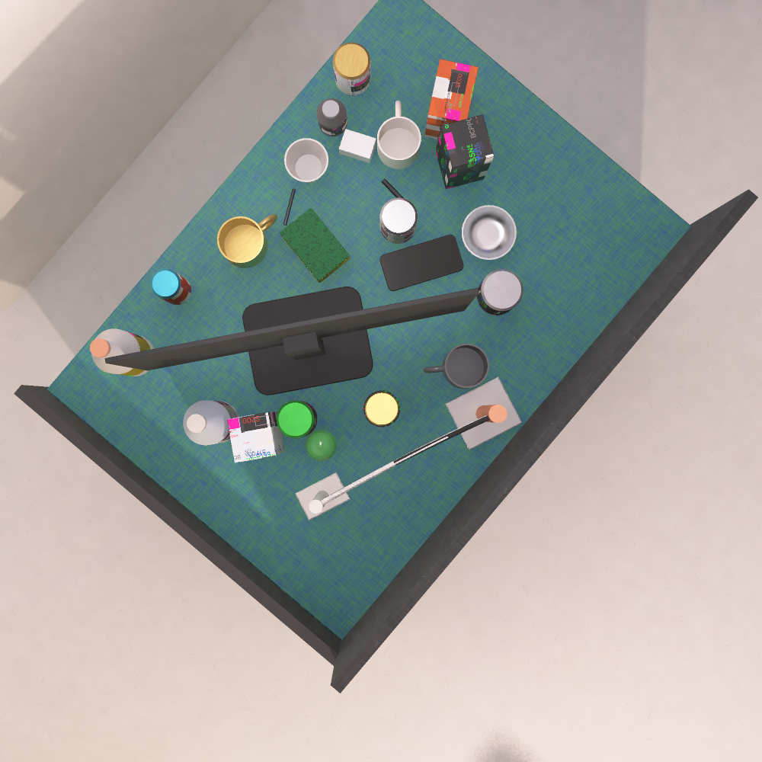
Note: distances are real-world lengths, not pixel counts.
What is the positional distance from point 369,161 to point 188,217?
759 mm

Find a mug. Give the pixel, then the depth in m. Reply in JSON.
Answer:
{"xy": [398, 141], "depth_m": 2.395}

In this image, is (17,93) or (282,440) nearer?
(17,93)

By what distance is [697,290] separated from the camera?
9.869ft

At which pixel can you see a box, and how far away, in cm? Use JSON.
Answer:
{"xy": [464, 152], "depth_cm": 217.9}

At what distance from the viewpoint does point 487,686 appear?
117.58 inches

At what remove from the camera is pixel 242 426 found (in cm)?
217.8

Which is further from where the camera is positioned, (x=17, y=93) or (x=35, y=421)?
(x=35, y=421)

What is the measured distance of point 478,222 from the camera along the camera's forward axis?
239.1 centimetres

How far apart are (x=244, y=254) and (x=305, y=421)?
1.140 ft

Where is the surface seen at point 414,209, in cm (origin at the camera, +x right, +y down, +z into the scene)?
(5.9, -29.8, 227.5)

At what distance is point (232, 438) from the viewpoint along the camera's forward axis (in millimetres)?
2178

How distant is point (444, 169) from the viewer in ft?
7.603

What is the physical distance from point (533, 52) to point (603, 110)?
209 mm

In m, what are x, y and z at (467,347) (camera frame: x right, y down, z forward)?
(0.158, -0.060, 2.382)

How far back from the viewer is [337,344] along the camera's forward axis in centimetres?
238.1

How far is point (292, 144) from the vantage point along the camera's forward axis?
2.323 metres

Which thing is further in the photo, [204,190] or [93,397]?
[204,190]

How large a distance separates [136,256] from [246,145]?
361 mm
